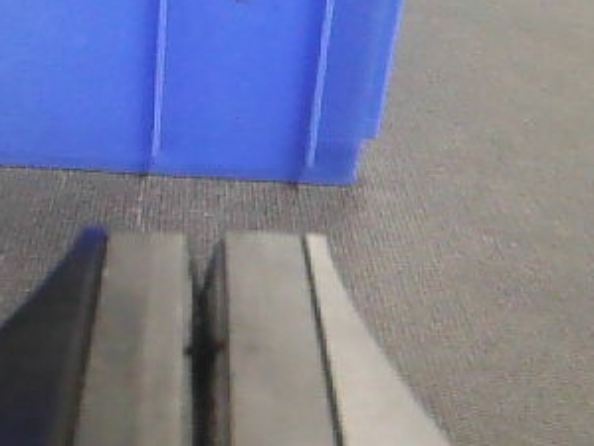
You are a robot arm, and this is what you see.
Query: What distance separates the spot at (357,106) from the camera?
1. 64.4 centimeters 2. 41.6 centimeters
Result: 2
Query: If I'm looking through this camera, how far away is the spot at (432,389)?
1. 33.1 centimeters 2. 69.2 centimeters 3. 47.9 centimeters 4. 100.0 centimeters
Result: 1
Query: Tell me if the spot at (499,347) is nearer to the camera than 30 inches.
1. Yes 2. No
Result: 1
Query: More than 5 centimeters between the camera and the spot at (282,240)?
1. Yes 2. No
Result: 1
